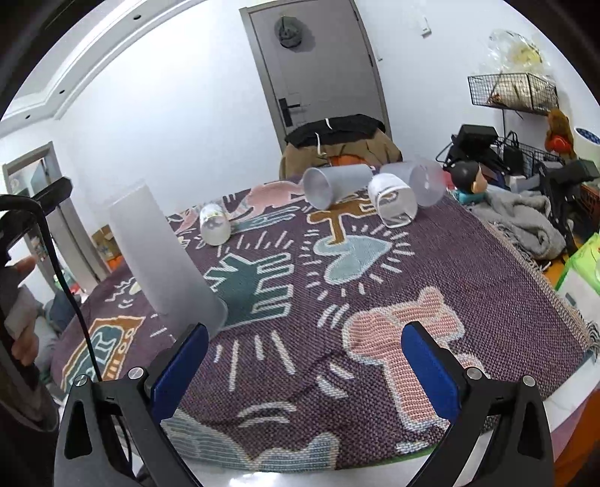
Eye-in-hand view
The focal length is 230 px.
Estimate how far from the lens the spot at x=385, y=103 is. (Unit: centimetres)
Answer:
About 141.6 cm.
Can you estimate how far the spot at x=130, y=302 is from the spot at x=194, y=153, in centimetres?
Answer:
It's about 169.6 cm.
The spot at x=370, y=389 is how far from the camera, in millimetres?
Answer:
Roughly 151 mm.
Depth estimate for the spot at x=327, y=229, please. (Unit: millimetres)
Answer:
Looks like 380 mm.
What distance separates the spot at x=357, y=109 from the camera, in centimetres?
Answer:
Estimated at 147.3 cm.
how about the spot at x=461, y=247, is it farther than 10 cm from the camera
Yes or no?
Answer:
Yes
